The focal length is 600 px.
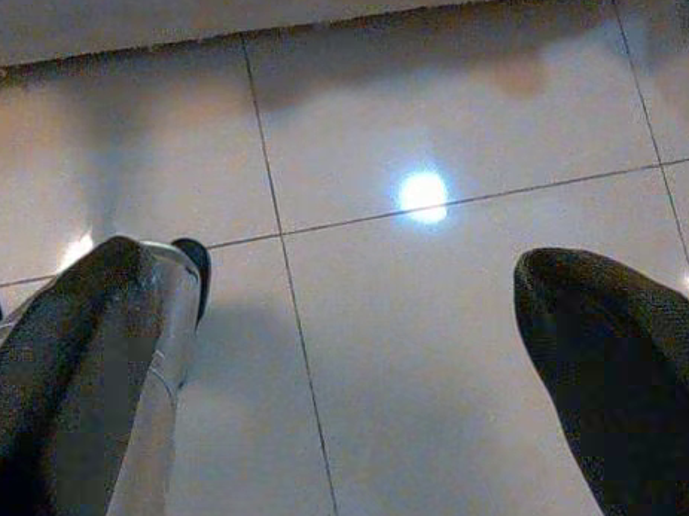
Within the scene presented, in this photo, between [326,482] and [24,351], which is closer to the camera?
[24,351]

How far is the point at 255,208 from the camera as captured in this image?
2.336 ft

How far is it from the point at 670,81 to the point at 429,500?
63.8cm

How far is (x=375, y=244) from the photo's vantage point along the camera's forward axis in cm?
73.8

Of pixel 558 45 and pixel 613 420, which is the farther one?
pixel 558 45

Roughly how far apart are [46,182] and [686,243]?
2.669 feet

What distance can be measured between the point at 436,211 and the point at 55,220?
45.6 centimetres

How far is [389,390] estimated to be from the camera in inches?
28.84

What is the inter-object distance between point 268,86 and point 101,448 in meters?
0.688

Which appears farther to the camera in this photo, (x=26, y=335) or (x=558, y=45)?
(x=558, y=45)

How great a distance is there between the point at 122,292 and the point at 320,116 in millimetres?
673

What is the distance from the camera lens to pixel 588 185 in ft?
2.640

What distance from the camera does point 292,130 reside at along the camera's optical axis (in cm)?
72.3

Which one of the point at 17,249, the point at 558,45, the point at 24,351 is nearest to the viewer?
the point at 24,351

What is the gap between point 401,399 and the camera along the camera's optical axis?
2.410ft

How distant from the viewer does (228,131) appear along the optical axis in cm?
70.8

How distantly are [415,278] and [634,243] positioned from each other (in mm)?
301

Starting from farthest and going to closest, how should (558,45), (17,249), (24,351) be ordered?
(558,45) → (17,249) → (24,351)

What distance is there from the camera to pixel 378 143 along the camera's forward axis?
0.745m

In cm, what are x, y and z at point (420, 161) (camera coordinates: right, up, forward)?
(9.4, 12.2, 75.5)

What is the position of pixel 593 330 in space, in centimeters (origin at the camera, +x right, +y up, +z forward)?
(3.3, -1.0, 8.5)

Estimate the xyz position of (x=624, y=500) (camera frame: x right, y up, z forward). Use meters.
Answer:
(0.036, -0.031, 0.083)

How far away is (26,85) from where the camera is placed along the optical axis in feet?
2.173
